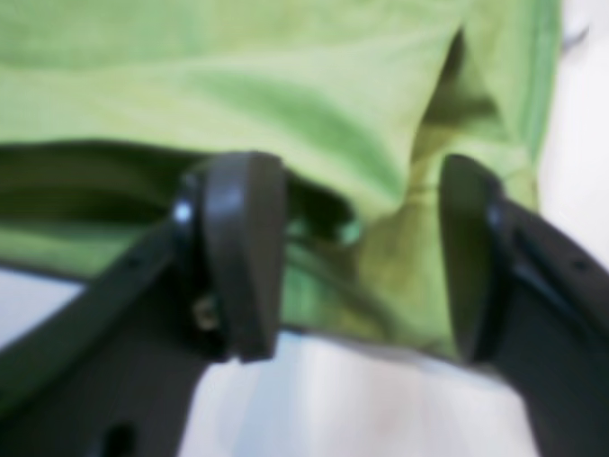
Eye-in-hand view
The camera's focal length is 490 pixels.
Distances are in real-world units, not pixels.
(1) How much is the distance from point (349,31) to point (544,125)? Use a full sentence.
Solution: Point (544,125) lies at a distance from point (349,31) of about 7.9 cm.
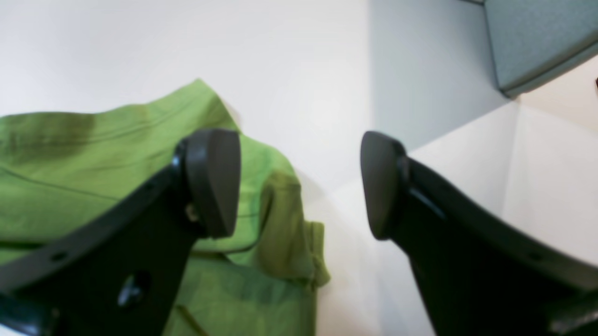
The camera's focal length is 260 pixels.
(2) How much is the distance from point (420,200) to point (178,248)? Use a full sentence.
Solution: Point (178,248) lies at a distance from point (420,200) of about 7.4 cm.
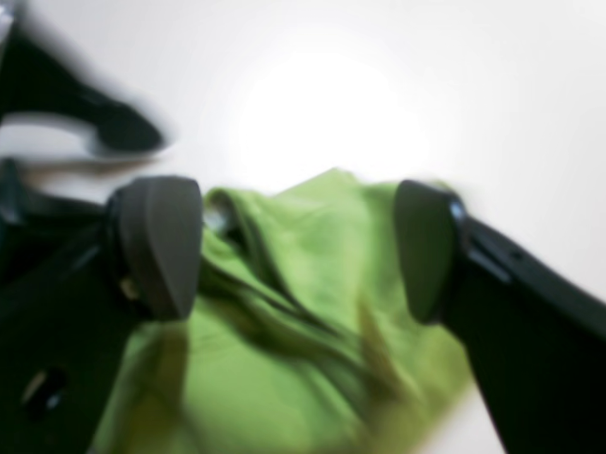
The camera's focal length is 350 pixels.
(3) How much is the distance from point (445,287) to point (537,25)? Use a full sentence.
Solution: Point (537,25) lies at a distance from point (445,287) of about 34.2 cm.
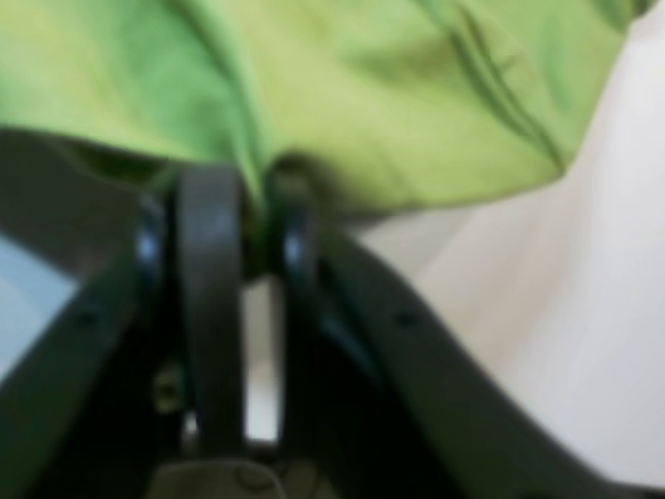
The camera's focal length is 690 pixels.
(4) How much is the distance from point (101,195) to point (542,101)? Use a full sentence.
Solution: Point (542,101) lies at a distance from point (101,195) of about 11.7 cm.
